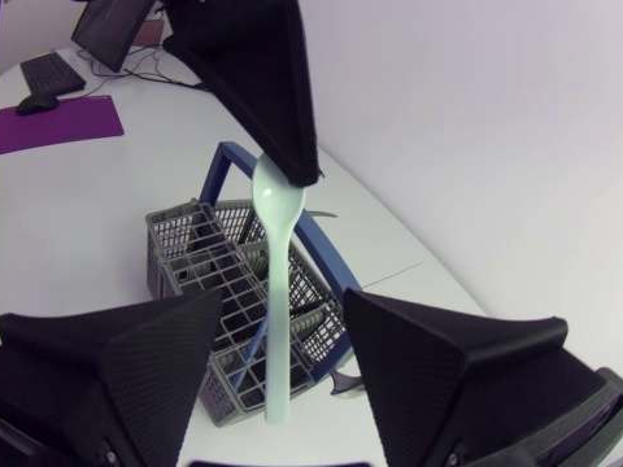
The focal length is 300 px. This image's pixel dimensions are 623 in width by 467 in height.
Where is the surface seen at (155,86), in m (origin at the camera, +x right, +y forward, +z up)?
(-0.497, 0.767, 0.474)

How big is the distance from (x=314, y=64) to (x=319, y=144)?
10.51 inches

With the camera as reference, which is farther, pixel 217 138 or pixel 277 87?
pixel 217 138

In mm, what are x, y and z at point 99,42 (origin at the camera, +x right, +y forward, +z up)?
(-699, 637, 640)

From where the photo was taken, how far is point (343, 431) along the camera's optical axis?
0.309 meters

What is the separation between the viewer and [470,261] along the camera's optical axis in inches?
25.93

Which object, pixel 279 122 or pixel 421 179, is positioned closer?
pixel 279 122

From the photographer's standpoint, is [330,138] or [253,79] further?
[330,138]

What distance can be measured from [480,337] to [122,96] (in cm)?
91.8

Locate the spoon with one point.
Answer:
(271, 299)

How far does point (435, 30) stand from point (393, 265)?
1.894ft

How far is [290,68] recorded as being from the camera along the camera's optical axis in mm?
98

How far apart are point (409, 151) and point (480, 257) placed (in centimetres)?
32.2

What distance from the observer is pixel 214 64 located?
9.7 cm

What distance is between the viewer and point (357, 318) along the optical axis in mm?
103

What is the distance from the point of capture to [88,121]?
0.506 m

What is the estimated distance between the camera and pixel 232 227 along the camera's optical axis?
1.243 ft

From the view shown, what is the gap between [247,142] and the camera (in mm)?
720
